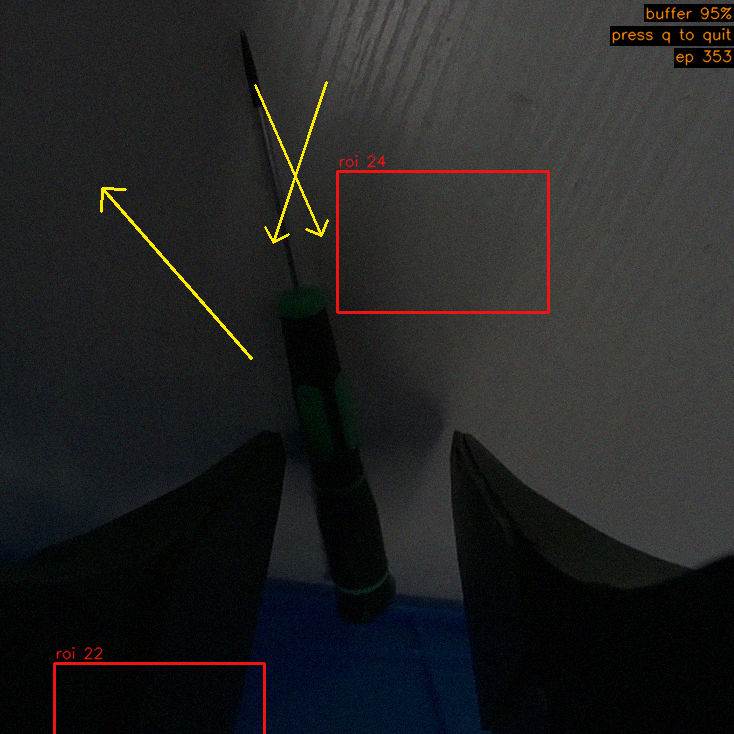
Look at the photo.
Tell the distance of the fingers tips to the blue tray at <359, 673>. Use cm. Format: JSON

{"answer_cm": 7.1}

